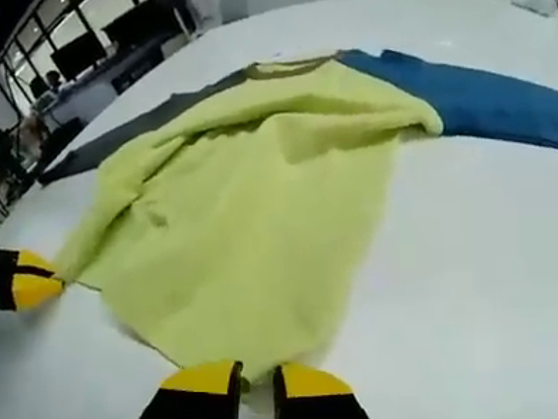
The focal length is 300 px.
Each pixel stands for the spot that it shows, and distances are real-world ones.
[request] How far is the spot at pixel (310, 284) to the spot at pixel (121, 300)?
[reply] Around 12.2 cm.
[request] Find the distance between the spot at pixel (465, 144) and the camera.
[reply] Around 18.4 cm.
[request] i need the depth for the spot at pixel (196, 388)
[reply] Around 7.8 cm.
[request] Give me the direct distance from the spot at pixel (236, 360) to the spot at pixel (465, 144).
[reply] Around 20.3 cm.
[request] Check whether the distance from the camera to the spot at pixel (121, 300) exceeds 6.8 cm.
[reply] Yes.
[request] Find which of the spot at pixel (310, 284) and the spot at pixel (118, 274) lies farther from the camera.
[reply] The spot at pixel (118, 274).
